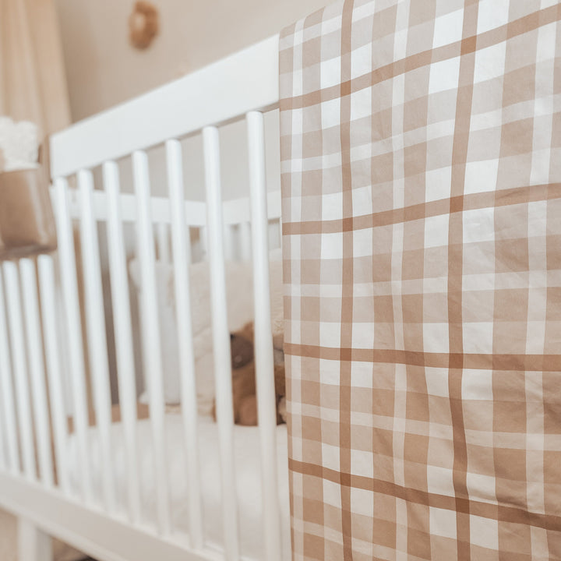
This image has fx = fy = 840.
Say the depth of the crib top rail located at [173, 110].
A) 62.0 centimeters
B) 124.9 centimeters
B) 124.9 centimeters
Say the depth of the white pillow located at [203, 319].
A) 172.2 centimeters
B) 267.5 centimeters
A) 172.2 centimeters
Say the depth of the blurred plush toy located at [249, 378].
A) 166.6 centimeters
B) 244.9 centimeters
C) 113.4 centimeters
A) 166.6 centimeters
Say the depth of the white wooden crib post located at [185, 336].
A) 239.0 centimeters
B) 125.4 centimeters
B) 125.4 centimeters
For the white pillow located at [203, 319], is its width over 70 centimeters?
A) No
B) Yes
A) No
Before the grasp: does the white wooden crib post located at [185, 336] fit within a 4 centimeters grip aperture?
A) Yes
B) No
A) Yes
